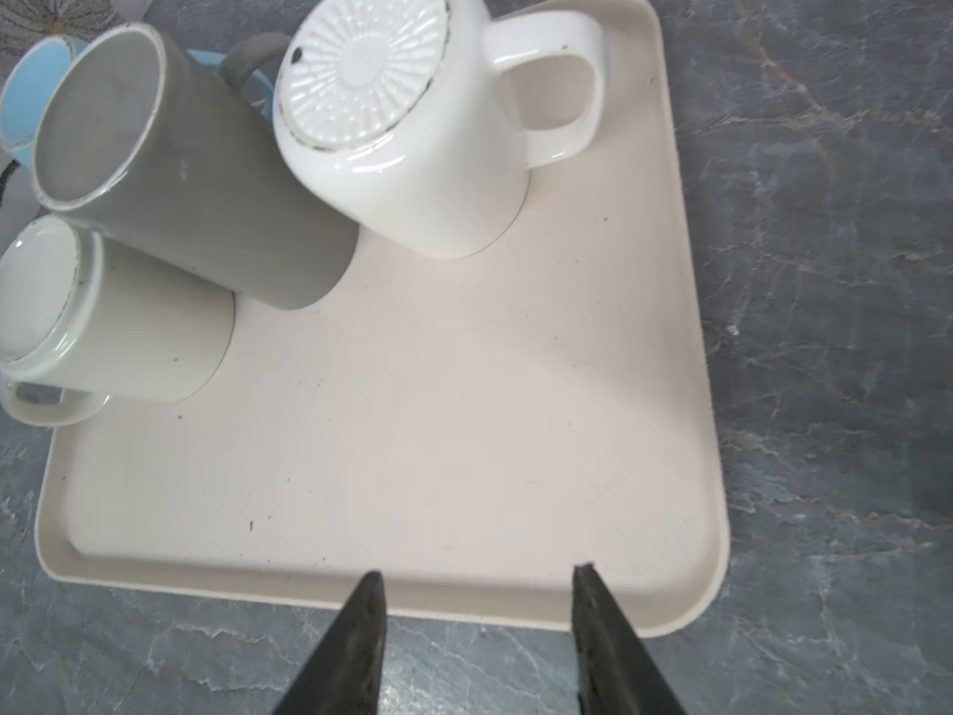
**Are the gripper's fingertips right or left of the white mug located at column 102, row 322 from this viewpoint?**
Right

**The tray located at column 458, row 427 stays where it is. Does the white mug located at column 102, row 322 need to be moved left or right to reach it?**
Right

